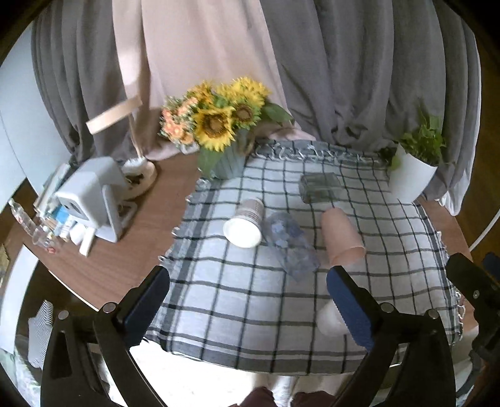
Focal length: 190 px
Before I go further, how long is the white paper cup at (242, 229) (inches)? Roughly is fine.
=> 4
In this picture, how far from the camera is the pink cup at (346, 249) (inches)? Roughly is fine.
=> 12
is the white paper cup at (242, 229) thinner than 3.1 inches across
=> Yes
